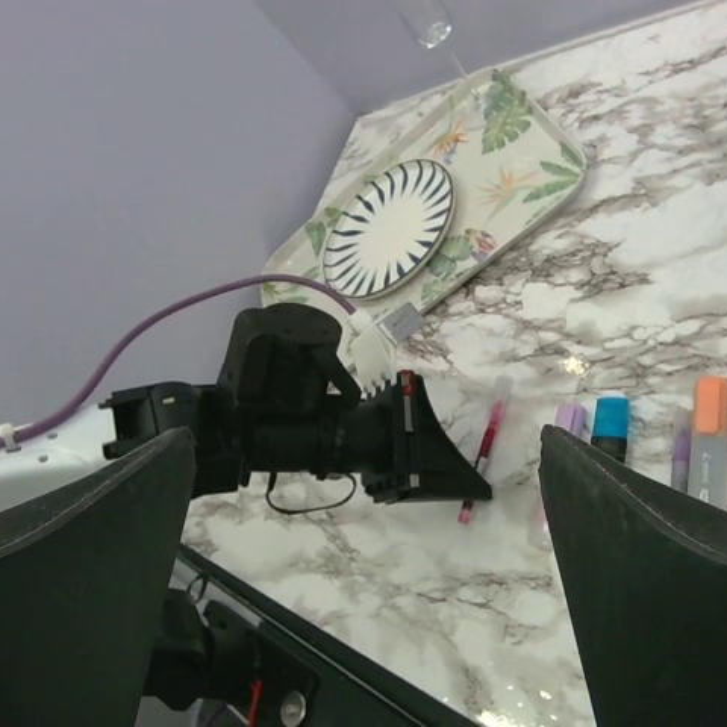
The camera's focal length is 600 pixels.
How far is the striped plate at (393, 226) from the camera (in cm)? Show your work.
True span ~ 19.9 cm
Edges: (333, 287), (448, 172)
Span in pixels = sqrt((448 - 333)**2 + (287 - 172)**2) = 163 px
Distance = focal length * true span / span in pixels = 600 * 19.9 / 163 = 73.3 cm
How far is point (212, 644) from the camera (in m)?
0.55
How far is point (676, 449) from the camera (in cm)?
43.0
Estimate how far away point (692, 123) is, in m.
0.55
